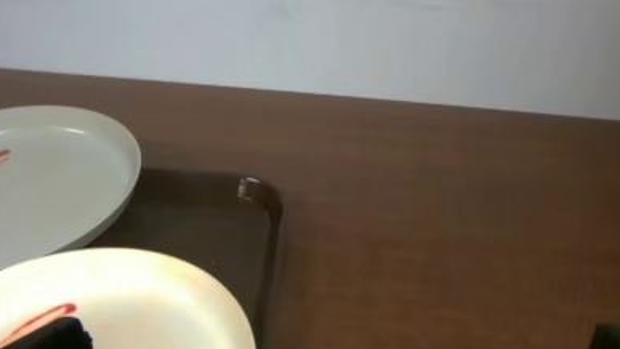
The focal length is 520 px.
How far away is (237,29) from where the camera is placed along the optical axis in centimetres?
58.3

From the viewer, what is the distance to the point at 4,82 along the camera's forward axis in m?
0.599

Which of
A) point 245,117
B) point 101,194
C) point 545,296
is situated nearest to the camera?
point 545,296

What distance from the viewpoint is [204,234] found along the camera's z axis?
38.3 centimetres

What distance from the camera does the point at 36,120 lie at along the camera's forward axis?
1.476ft

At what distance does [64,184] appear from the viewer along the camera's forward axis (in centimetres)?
40.9

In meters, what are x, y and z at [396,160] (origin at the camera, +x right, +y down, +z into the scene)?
(0.083, -0.013, 0.491)

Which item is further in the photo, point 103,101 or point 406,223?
point 103,101

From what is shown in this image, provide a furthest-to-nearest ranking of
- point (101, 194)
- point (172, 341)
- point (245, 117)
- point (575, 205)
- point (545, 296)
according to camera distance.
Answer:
1. point (245, 117)
2. point (575, 205)
3. point (101, 194)
4. point (545, 296)
5. point (172, 341)

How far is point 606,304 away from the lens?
340 mm

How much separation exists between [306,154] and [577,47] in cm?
33.2

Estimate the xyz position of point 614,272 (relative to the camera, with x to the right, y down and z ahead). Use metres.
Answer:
(0.221, 0.072, 0.368)

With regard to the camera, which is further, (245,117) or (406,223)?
(245,117)

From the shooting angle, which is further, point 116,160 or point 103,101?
point 103,101

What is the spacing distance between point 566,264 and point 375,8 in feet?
1.081

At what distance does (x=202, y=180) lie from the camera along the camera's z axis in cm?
42.4

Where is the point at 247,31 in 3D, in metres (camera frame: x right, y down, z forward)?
(-0.069, -0.162, 0.584)

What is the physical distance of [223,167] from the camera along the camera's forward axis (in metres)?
0.467

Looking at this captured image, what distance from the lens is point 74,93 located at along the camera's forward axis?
0.580 meters

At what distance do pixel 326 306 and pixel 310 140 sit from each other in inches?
8.68

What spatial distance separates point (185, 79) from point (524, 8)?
39.3 cm

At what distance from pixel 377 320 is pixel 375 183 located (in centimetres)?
15.8

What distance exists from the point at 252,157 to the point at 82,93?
0.232 m
